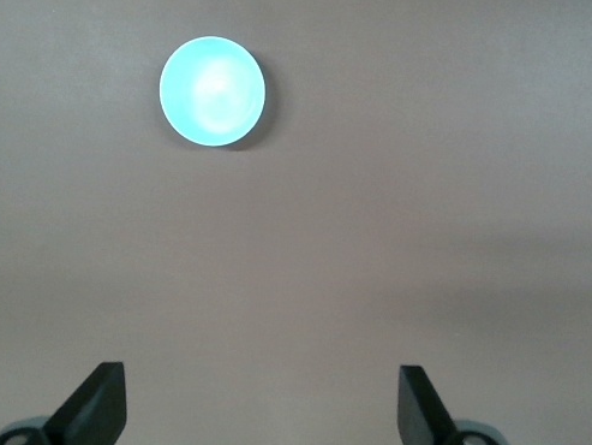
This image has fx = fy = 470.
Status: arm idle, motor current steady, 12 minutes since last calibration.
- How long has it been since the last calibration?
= 12 minutes
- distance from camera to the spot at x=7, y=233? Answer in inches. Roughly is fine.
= 24
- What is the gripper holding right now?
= Nothing, it's empty.
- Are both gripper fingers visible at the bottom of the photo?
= Yes, one is at the bottom left and the other at the bottom right.
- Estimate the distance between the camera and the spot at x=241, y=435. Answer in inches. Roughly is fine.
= 26
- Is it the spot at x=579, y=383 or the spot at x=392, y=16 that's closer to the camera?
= spot at x=392, y=16
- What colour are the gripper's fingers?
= The gripper's fingers are black.
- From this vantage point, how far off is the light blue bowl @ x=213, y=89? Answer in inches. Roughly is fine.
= 22
